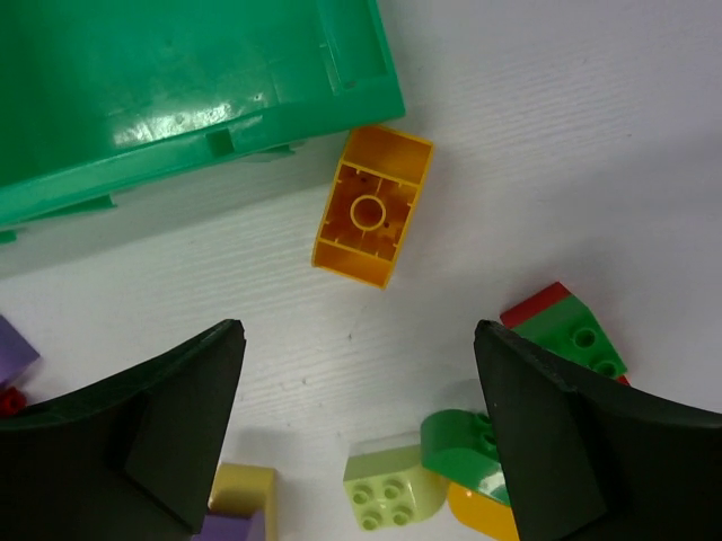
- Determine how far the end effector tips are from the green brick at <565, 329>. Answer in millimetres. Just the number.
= 83
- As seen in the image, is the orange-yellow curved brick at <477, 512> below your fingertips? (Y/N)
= Y.
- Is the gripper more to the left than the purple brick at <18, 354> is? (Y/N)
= N.
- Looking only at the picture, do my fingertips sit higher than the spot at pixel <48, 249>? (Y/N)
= N.
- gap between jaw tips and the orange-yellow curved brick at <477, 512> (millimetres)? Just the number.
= 119
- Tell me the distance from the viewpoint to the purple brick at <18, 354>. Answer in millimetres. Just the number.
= 240
